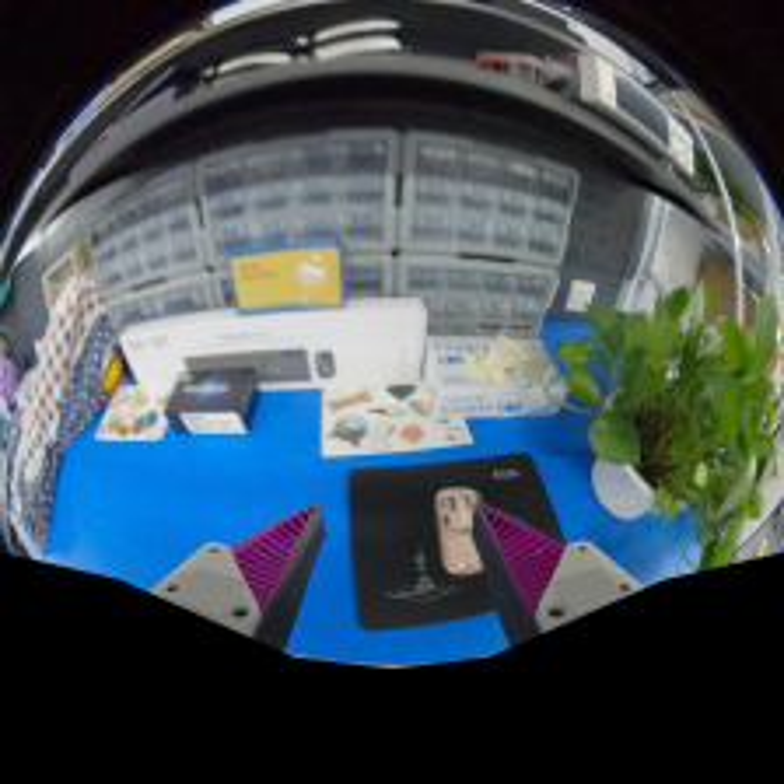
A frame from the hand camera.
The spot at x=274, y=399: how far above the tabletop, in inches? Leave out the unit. 0.0
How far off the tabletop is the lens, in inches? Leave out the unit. 13.6
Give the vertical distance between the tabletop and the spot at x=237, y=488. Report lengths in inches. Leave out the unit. 0.0
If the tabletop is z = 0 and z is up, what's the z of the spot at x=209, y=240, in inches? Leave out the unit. 9.8
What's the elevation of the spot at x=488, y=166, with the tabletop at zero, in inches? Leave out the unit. 13.7
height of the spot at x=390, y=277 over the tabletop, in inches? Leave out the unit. 6.4
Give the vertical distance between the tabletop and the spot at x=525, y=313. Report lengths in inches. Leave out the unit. 3.9
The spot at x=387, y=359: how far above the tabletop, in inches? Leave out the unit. 2.2
